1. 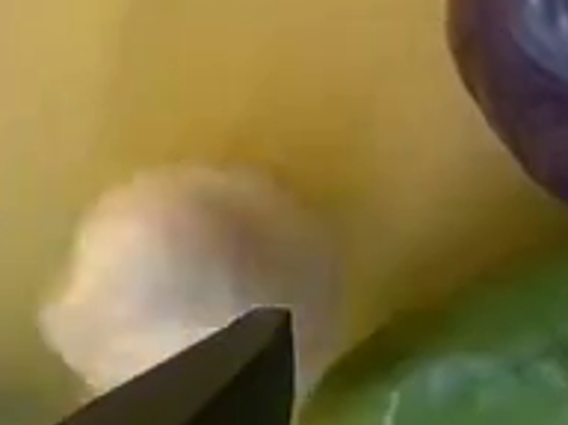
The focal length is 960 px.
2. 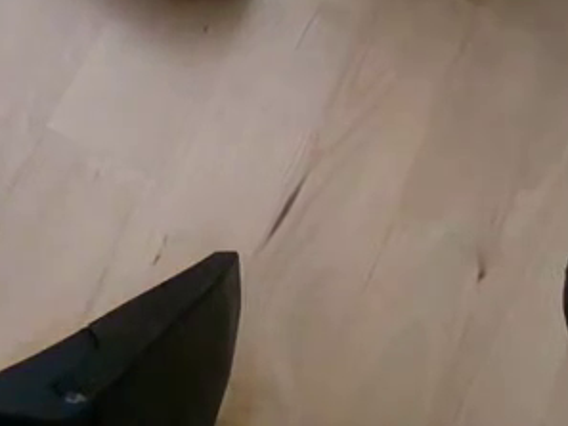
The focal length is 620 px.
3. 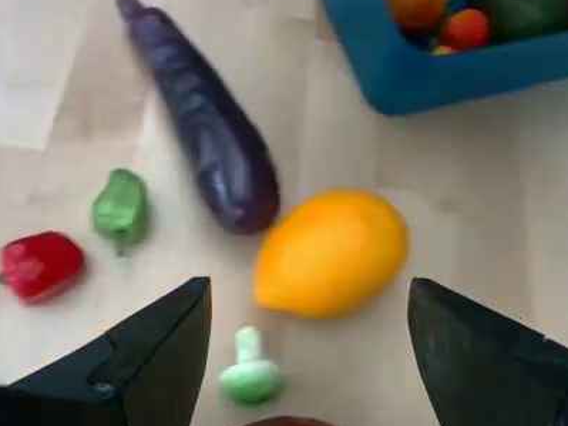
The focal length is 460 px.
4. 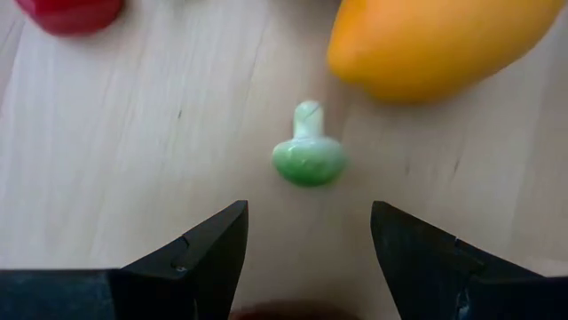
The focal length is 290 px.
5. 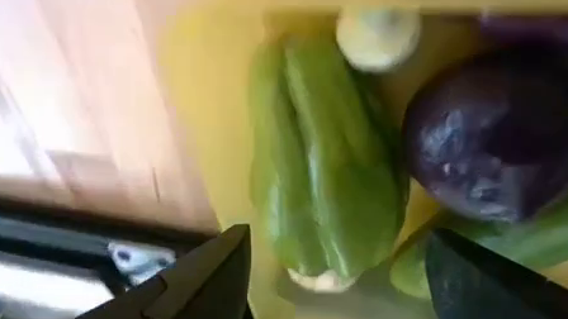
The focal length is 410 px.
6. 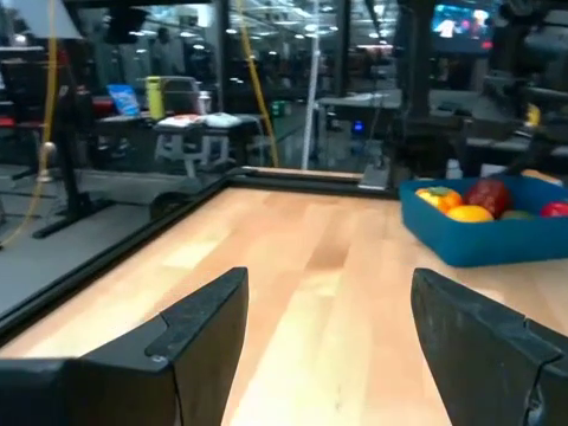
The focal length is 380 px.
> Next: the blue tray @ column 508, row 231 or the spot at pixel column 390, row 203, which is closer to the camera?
blue tray @ column 508, row 231
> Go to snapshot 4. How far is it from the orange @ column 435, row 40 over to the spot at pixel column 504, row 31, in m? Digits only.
0.022
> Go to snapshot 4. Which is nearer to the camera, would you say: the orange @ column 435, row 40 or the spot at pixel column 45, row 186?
orange @ column 435, row 40
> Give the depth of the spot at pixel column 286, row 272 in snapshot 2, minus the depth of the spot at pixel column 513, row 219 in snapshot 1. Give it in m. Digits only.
0.075
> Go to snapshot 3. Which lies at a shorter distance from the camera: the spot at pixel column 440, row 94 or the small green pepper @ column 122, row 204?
small green pepper @ column 122, row 204
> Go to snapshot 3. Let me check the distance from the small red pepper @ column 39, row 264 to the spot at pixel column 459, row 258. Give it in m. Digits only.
0.220
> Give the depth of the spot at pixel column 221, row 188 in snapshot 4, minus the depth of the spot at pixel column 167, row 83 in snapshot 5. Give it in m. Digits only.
-0.081
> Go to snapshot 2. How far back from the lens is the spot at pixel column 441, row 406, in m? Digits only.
0.257
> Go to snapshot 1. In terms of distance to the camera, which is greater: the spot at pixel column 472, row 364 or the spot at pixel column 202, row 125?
spot at pixel column 202, row 125
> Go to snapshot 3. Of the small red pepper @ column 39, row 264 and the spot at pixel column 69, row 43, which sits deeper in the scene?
spot at pixel column 69, row 43
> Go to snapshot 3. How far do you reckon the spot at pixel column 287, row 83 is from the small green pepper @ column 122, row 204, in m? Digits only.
0.131
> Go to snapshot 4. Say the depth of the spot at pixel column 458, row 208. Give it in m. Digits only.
0.138
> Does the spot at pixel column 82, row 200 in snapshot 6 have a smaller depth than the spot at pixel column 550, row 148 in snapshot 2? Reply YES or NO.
NO
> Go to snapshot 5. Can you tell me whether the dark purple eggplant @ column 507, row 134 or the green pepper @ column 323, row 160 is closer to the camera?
dark purple eggplant
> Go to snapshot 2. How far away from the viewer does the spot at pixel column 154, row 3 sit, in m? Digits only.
0.254
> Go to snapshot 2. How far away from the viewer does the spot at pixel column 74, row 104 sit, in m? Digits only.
0.246
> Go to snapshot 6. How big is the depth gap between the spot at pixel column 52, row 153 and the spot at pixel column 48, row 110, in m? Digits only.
0.611
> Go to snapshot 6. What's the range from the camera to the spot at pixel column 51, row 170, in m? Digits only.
3.404
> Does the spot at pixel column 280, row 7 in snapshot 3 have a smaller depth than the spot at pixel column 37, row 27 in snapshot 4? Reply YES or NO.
NO
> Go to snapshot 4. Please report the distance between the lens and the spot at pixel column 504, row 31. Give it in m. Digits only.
0.088
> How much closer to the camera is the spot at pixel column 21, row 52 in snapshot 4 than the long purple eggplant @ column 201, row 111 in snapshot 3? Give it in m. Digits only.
0.115
